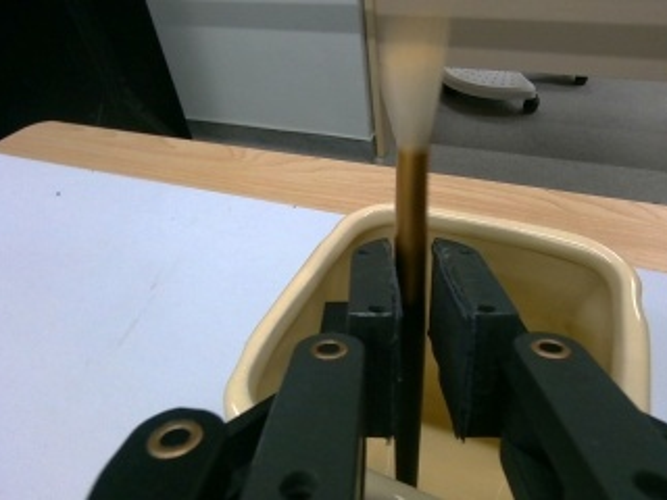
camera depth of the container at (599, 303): 11.0 cm
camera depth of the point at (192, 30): 147.1 cm
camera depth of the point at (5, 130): 120.6 cm
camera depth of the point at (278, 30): 136.3 cm
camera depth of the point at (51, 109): 128.1 cm
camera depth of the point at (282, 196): 37.2 cm
